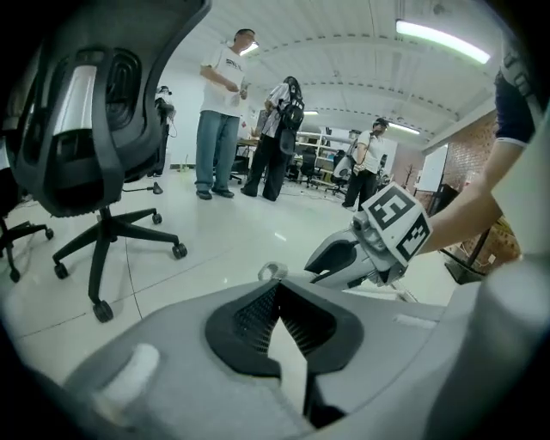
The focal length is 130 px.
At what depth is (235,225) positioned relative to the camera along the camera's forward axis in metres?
0.86

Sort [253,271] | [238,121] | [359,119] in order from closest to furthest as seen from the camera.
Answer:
[253,271] < [238,121] < [359,119]

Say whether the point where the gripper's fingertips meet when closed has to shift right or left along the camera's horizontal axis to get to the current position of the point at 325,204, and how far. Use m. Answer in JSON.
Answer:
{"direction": "right", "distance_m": 0.774}

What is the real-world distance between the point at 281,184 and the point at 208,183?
82.6 centimetres

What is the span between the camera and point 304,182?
3906mm

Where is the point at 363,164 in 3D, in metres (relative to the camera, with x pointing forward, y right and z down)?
(1.648, 1.305, -0.786)

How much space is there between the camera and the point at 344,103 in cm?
302.7

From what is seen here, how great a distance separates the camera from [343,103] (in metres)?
3.04

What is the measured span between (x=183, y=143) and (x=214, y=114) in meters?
2.38

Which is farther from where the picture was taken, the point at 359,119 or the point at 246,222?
the point at 359,119

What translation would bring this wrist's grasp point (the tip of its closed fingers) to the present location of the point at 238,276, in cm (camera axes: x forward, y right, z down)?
(37.4, -15.9, 18.4)

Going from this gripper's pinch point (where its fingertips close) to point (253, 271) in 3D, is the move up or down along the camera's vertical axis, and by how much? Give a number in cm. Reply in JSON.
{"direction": "down", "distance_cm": 18.0}

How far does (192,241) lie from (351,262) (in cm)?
70.4

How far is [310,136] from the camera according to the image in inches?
176.29

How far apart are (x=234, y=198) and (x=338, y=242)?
1319 mm

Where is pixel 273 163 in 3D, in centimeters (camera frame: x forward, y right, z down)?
(141.2, -2.9, -60.8)

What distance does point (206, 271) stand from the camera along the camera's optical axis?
1.517 ft

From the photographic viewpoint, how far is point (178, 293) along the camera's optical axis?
0.34 m

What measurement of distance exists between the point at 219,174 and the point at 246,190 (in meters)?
0.37

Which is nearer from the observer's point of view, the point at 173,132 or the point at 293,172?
the point at 173,132

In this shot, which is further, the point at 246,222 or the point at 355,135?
the point at 355,135

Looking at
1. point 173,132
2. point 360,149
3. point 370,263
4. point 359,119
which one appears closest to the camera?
point 370,263

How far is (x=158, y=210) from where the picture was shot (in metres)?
0.80

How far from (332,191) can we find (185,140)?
409.8 centimetres

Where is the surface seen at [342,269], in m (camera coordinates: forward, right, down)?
(0.161, 0.091, 0.072)

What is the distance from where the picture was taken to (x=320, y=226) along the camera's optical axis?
1.13m

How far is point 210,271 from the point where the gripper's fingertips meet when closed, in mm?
479
